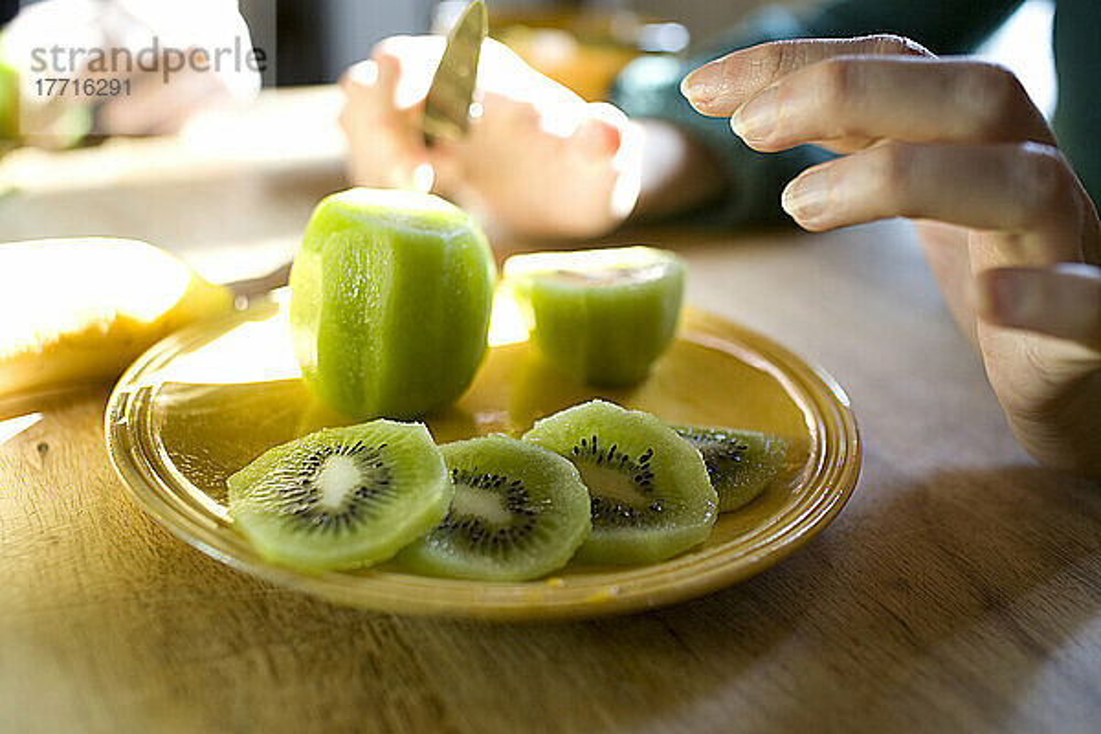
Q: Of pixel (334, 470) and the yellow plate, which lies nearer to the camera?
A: pixel (334, 470)
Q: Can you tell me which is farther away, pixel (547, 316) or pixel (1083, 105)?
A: pixel (1083, 105)
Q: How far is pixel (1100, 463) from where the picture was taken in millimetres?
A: 364 mm
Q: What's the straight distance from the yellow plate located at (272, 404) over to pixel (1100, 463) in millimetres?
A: 195 mm
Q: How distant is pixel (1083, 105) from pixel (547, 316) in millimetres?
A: 210 mm
